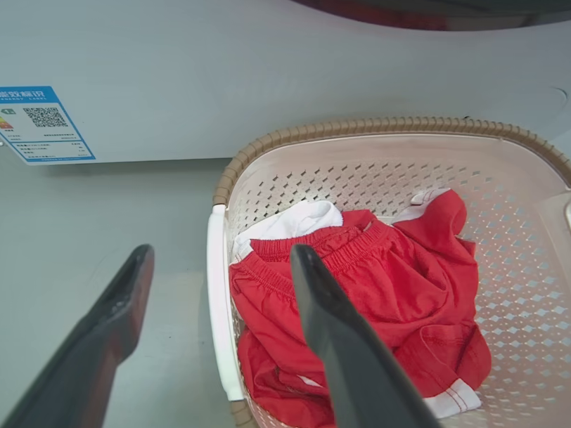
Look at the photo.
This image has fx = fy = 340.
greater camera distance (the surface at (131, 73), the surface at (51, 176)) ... The surface at (51, 176).
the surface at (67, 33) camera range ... 7.8 inches.
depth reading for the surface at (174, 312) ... 13.0 inches.
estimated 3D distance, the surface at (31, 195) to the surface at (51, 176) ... 1.2 inches.
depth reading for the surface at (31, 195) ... 13.5 inches.
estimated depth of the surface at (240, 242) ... 12.1 inches.
